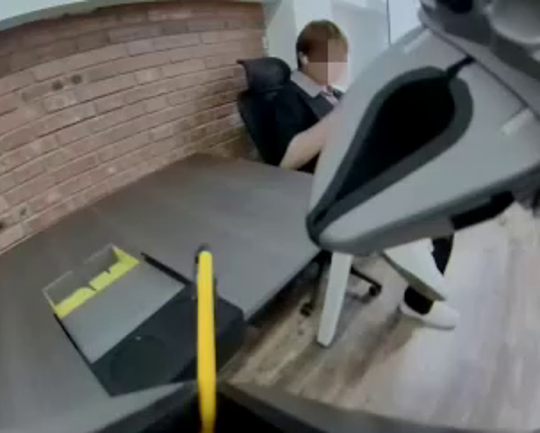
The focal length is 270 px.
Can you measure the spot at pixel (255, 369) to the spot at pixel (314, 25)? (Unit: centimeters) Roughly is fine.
around 146 centimeters
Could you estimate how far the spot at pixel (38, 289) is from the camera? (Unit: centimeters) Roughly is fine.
around 47 centimeters
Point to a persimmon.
not found
